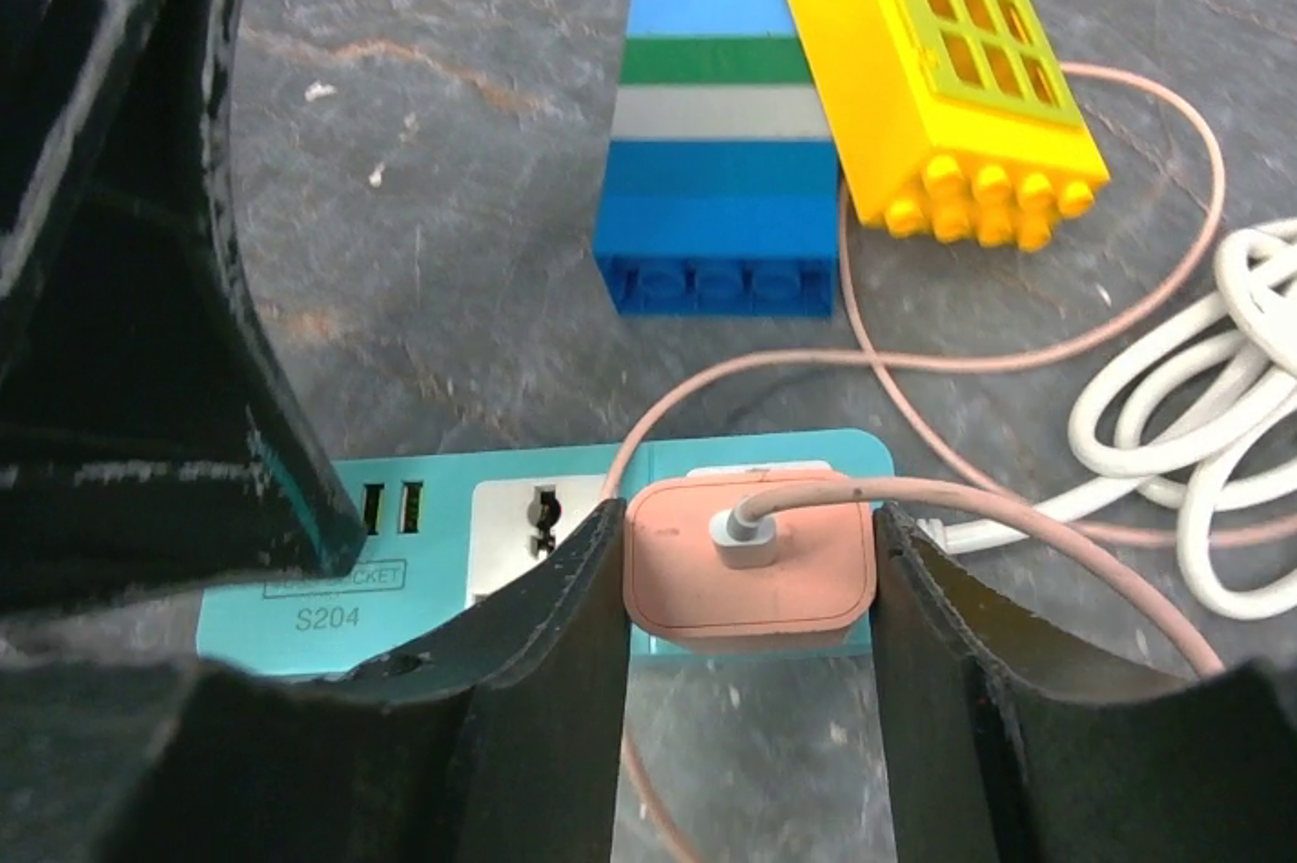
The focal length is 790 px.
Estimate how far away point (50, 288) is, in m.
0.104
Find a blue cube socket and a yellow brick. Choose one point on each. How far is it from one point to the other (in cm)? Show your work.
Blue cube socket: at (292, 627), depth ≈ 17.4 cm
Yellow brick: at (968, 152), depth ≈ 18.8 cm
Offset in the image plane ≈ 18.9 cm
Depth offset = 18.8 - 17.4 = 1.4 cm
Straight-line distance = √(offset in the image plane² + depth offset²) = √(18.9² + 1.4²) = 19.0 cm
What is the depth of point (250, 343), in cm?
12.7
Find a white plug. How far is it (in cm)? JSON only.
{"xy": [742, 539], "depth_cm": 12.5}
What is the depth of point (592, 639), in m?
0.101
